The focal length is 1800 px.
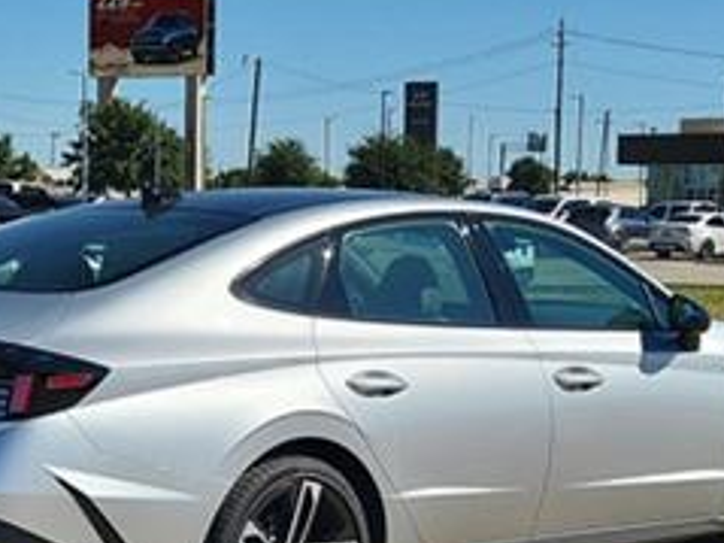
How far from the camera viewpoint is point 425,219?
6229mm

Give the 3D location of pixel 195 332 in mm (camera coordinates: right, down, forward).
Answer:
(-492, 179, 5316)

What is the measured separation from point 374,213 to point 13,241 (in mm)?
1216

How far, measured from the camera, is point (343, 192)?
6337mm

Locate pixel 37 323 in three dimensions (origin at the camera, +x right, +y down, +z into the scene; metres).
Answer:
(-0.93, 0.15, 5.13)

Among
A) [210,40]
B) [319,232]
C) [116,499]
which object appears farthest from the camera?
[210,40]

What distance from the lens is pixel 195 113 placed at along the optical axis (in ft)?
162

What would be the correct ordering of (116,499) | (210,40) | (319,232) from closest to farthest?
(116,499) < (319,232) < (210,40)

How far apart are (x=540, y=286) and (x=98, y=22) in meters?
47.1

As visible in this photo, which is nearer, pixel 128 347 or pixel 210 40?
pixel 128 347

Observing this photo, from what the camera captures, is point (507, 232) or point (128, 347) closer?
point (128, 347)

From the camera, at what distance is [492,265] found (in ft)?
20.8

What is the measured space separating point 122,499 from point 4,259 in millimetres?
1217

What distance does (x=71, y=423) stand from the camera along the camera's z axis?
4.91 m

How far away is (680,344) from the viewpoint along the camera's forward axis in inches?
270

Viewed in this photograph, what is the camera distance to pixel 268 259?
223 inches

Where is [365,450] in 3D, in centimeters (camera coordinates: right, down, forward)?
(1, 56, 560)

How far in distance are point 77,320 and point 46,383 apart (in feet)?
0.94

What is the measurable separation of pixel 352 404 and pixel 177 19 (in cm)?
4617

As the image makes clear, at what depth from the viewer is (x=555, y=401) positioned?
246 inches

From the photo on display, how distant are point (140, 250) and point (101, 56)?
156ft

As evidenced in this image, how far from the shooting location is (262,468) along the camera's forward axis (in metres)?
5.34
